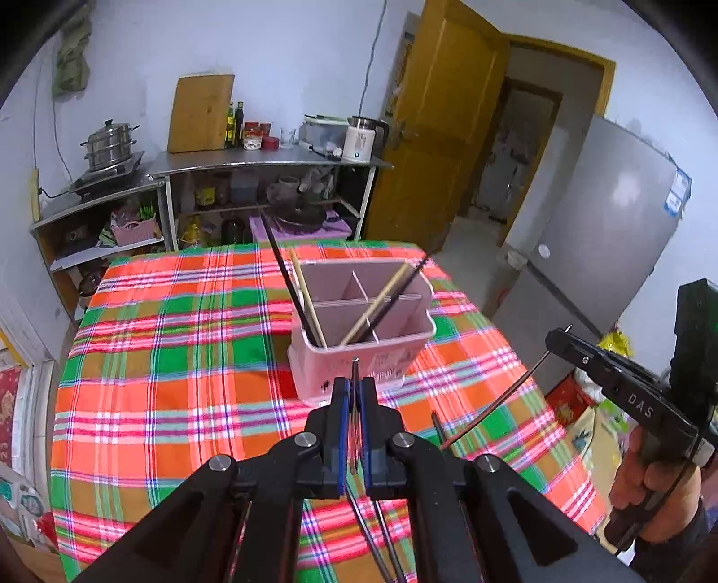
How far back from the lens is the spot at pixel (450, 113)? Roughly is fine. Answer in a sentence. As far as I can tell, the spot at pixel (450, 113) is 132 cm from the camera.
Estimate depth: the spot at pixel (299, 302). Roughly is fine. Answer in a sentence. The estimated depth of the spot at pixel (299, 302) from the camera is 25 cm.
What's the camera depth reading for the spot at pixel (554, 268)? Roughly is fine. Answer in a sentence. The image puts the spot at pixel (554, 268) at a depth of 93 cm.
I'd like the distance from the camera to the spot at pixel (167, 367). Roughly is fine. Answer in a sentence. Seen from the camera, the spot at pixel (167, 367) lies at a depth of 30 cm.
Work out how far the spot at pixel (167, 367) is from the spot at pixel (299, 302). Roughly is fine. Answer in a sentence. The spot at pixel (167, 367) and the spot at pixel (299, 302) are 22 cm apart.
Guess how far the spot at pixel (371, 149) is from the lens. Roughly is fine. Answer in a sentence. The depth of the spot at pixel (371, 149) is 121 cm.
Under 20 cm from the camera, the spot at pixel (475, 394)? No.
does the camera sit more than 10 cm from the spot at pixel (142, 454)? Yes.
